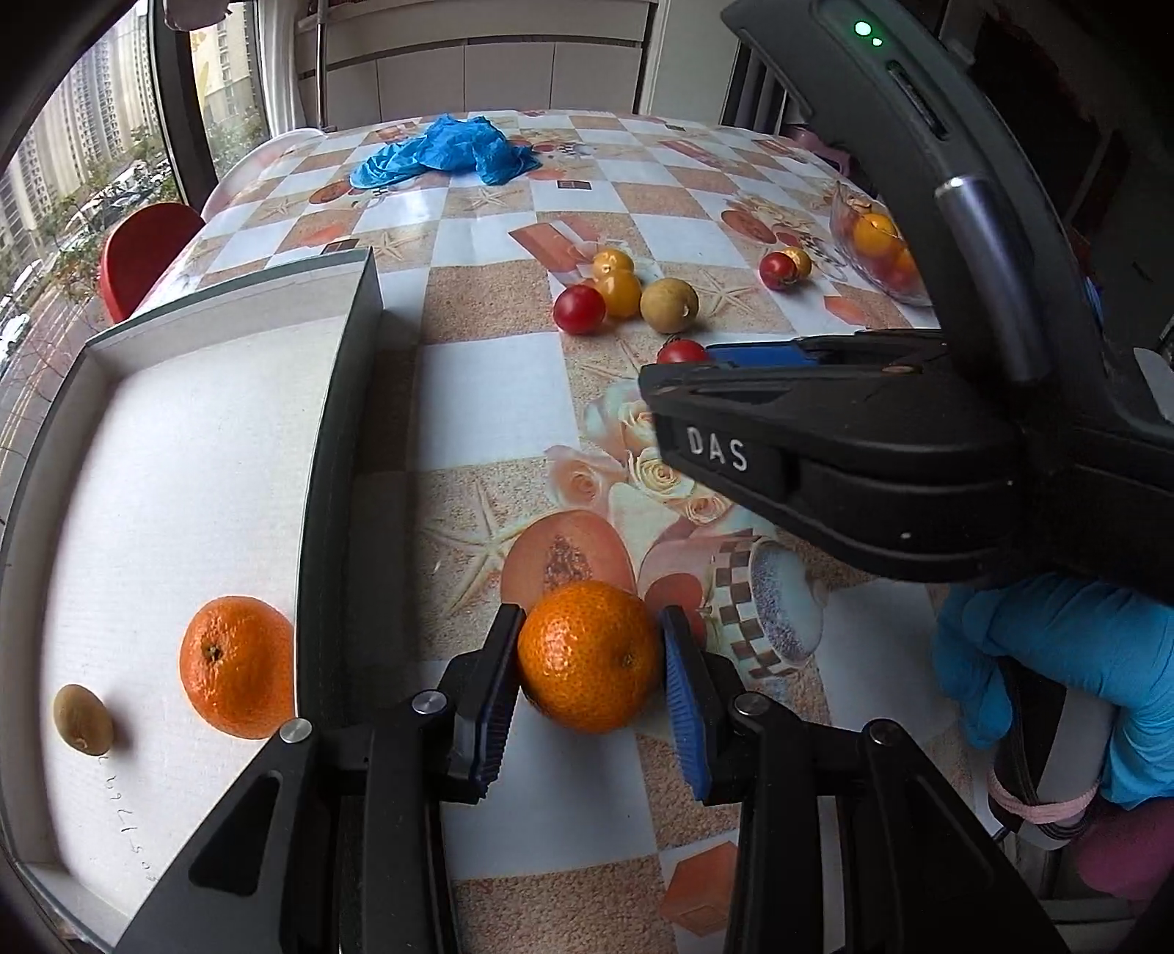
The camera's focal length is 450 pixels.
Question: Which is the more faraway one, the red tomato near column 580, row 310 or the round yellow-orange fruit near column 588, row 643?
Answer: the red tomato

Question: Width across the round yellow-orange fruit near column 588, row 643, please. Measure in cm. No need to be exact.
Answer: 3 cm

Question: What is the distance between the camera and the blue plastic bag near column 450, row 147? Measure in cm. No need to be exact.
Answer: 27 cm

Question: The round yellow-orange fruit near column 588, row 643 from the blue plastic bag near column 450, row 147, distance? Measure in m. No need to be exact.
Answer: 0.38 m

